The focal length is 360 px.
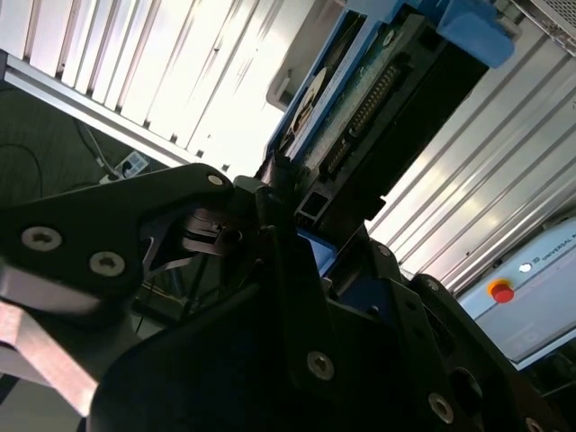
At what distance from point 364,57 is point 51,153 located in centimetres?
162.9

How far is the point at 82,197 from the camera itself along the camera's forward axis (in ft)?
0.26

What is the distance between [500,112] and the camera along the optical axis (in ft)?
1.48

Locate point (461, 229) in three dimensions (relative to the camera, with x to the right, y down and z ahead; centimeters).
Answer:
(26.9, 2.3, 54.7)

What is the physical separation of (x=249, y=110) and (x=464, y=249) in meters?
0.40

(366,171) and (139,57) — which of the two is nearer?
(366,171)

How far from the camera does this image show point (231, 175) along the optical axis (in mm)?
516

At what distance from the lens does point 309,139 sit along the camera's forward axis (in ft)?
0.47

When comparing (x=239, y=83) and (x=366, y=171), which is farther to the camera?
(x=239, y=83)

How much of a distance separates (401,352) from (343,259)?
5.8 cm

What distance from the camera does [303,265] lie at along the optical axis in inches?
3.52

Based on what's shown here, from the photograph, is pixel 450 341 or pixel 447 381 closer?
pixel 447 381

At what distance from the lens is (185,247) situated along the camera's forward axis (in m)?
0.11

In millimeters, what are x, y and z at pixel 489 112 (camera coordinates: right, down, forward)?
(260, -130, 454)

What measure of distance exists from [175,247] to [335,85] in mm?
84

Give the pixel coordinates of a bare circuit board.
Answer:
(355, 100)

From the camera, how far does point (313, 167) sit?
12.5cm

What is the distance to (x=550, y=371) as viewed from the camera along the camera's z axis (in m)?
1.83
